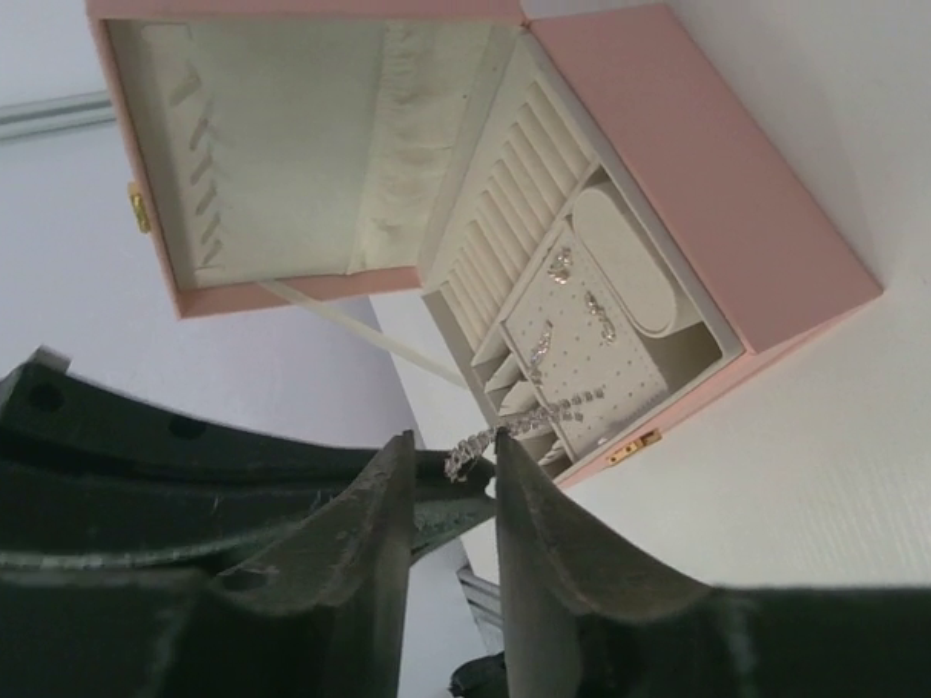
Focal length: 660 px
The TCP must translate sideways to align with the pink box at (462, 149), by 0.3 cm to the right.
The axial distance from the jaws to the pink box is 23.3 cm.
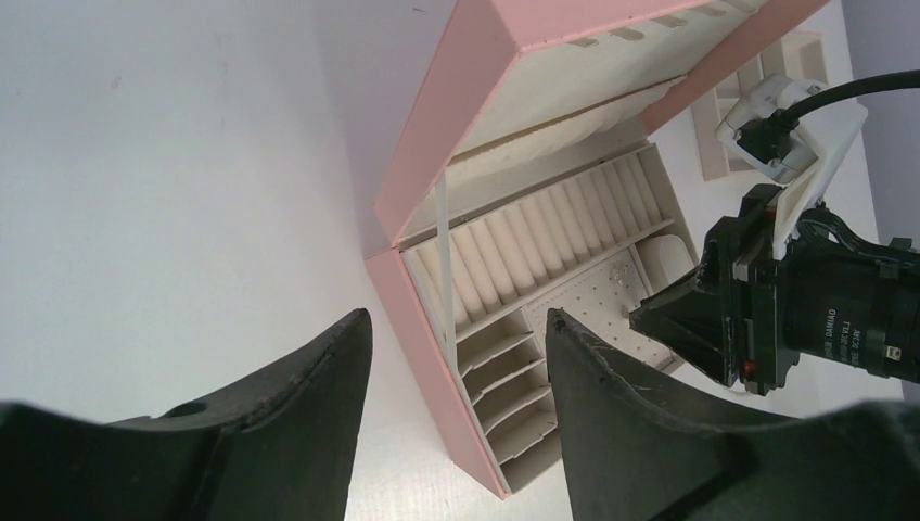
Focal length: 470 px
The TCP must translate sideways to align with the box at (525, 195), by 4.4 cm to the right.
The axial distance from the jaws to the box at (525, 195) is 15.1 cm.
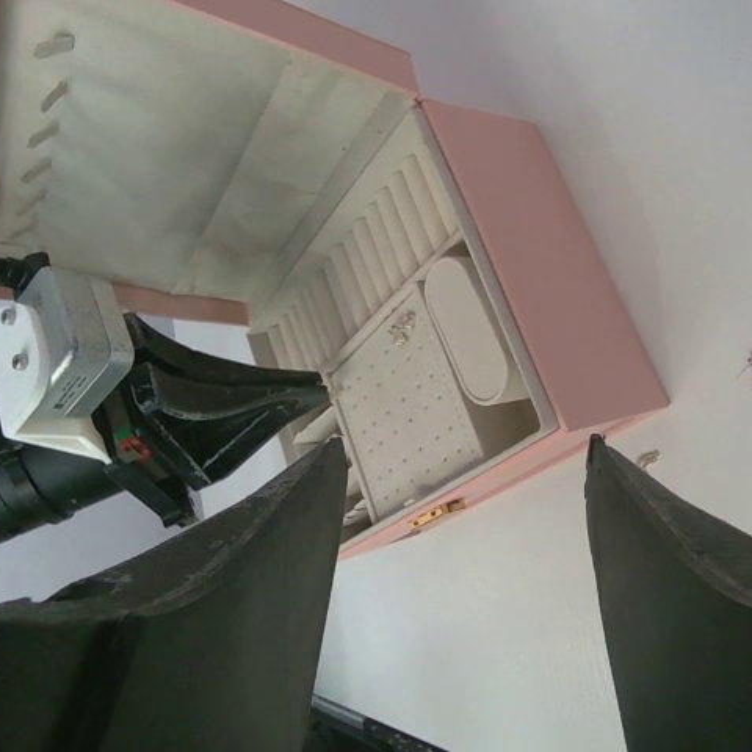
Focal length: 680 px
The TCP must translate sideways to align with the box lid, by 14.1 cm to the left.
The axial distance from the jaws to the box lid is 21.4 cm.
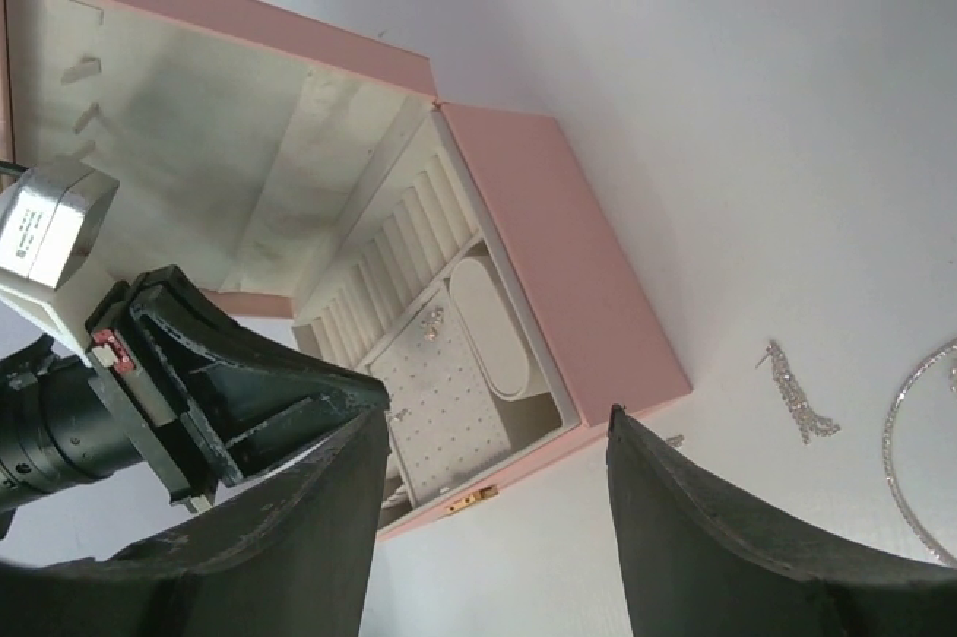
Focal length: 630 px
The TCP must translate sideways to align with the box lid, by 12.9 cm to the left.
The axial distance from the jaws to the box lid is 19.7 cm.
